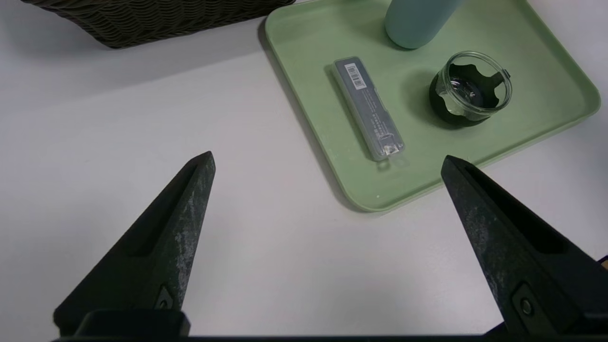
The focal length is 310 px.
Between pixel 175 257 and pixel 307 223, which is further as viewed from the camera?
pixel 307 223

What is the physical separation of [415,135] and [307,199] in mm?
146

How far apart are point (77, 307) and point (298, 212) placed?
0.242 metres

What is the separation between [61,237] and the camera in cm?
26.3

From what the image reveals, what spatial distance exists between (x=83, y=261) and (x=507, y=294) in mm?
304

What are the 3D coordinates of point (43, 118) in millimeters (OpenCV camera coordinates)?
(-254, -53, 295)

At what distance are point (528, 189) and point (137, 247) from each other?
401mm

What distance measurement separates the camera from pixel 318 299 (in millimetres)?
276

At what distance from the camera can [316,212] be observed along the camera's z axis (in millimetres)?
303

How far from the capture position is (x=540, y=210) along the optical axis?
0.339m

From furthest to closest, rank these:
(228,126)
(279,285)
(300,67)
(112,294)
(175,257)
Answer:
(300,67) > (228,126) > (279,285) > (175,257) > (112,294)

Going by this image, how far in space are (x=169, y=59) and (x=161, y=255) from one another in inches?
12.59

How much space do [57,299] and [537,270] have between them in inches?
12.66

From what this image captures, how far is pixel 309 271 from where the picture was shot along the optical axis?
283mm

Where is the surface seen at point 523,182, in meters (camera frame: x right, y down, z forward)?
(0.252, 0.011, 0.348)

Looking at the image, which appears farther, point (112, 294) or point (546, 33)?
point (546, 33)

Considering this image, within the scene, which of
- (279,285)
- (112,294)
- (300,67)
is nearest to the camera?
(112,294)

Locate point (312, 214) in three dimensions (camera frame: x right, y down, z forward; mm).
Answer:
(9, 41, 302)

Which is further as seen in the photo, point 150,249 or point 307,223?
point 307,223

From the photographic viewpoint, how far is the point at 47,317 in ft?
0.797

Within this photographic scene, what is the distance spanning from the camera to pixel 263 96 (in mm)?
338

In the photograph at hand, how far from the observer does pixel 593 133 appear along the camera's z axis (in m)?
0.386

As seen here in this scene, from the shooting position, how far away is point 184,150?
30.5 centimetres
